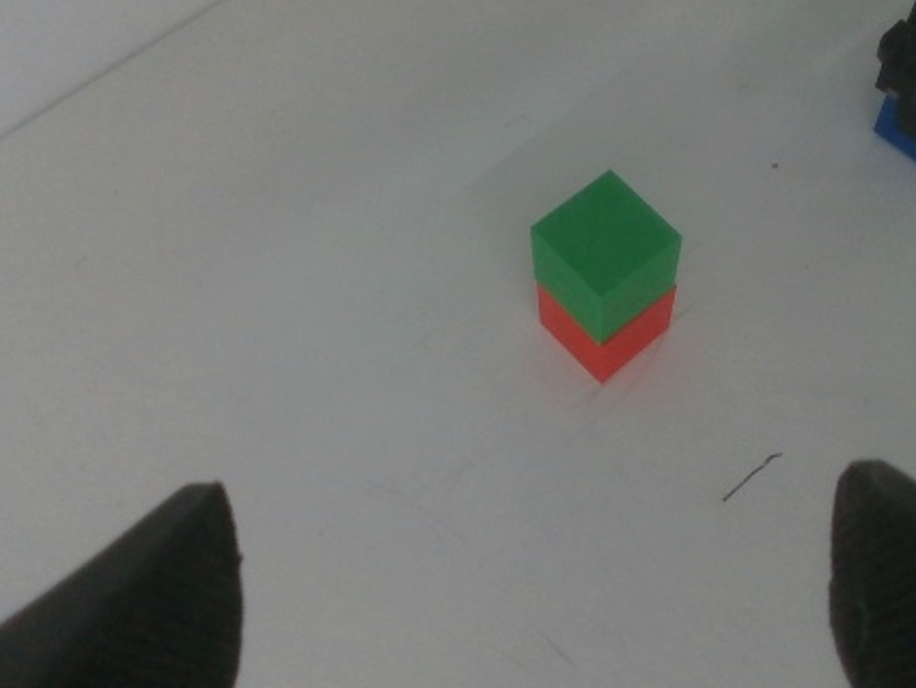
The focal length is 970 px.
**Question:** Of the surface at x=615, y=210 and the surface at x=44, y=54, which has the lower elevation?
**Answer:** Of the surface at x=615, y=210 and the surface at x=44, y=54, the surface at x=44, y=54 is lower.

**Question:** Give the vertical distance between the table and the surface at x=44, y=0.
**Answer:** The surface at x=44, y=0 is 0.082 m above the table.

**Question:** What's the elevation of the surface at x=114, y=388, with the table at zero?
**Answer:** Measured up from the table, the surface at x=114, y=388 is at 0.000 m.

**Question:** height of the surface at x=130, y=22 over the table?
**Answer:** Measured up from the table, the surface at x=130, y=22 is at 0.039 m.

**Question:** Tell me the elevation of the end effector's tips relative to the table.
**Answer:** The fingertips are 0.356 m off the table.

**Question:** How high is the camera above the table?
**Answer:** The lens's height over the table is 0.474 m.

